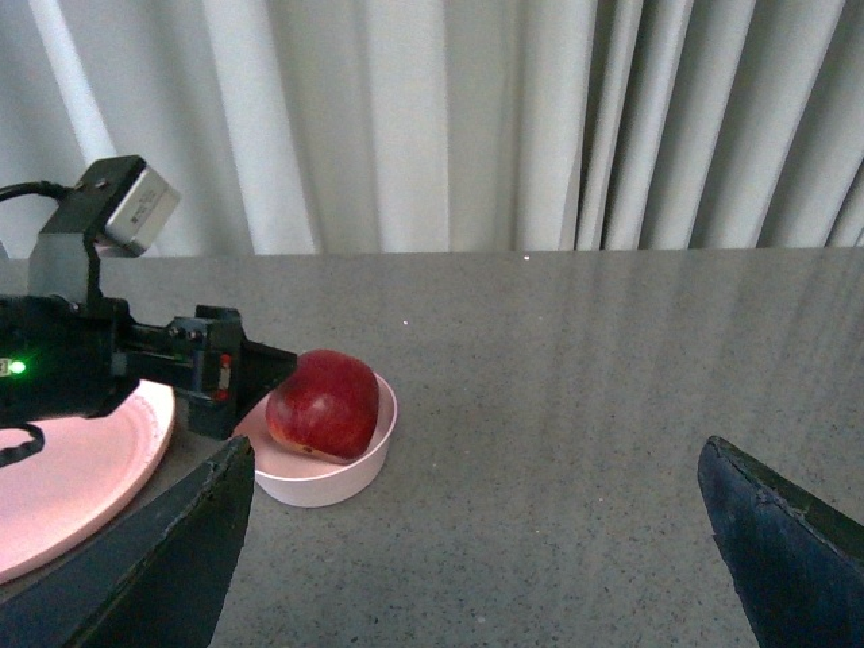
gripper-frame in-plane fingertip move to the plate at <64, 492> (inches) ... 10.8 to the left, 8.8 down
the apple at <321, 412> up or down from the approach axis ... down
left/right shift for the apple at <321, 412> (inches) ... 3.3 to the left
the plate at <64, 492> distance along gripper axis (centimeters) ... 19.7
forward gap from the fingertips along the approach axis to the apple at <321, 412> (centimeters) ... 20.9
